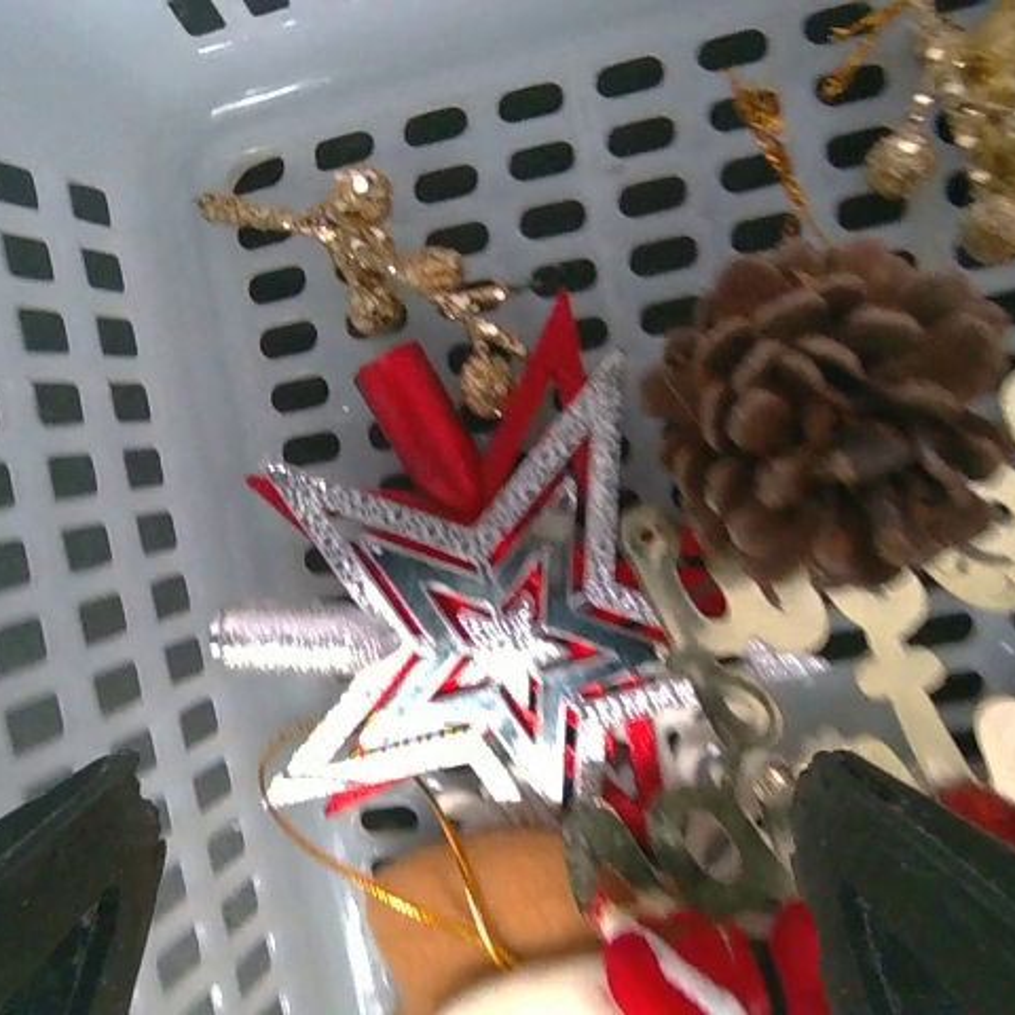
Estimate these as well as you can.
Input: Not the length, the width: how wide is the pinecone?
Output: roughly 3.9 cm
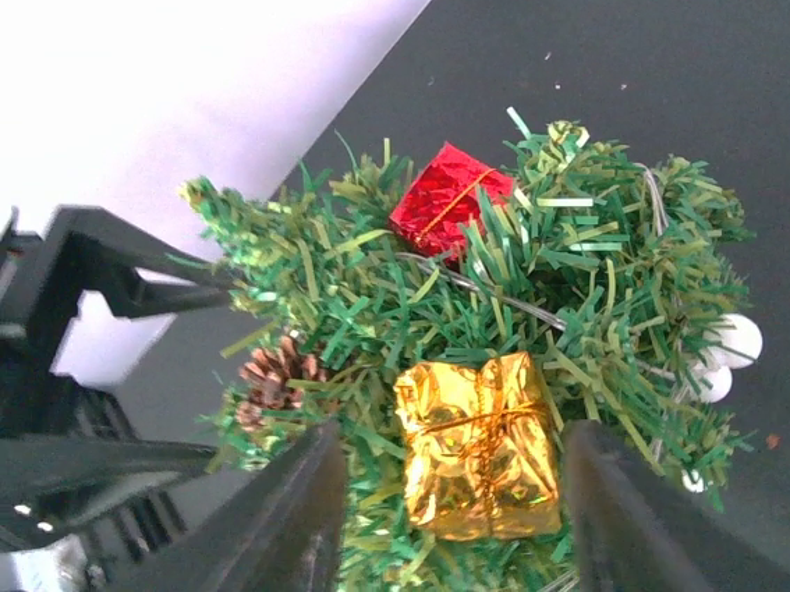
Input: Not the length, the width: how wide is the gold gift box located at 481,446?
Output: roughly 3.3 cm
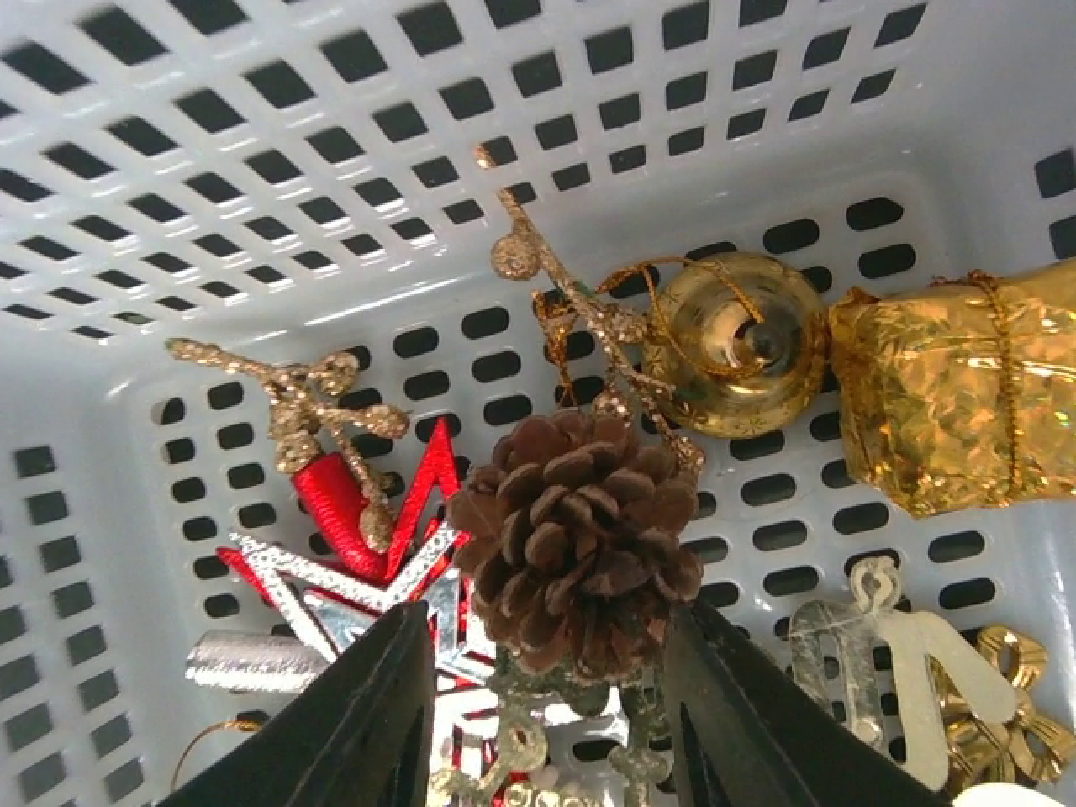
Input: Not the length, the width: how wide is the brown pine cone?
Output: roughly 3.7 cm
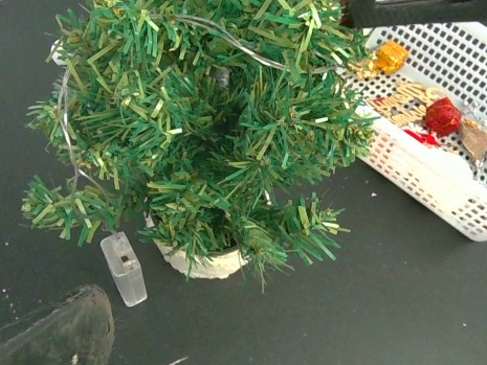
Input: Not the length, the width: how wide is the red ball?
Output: roughly 4.5 cm
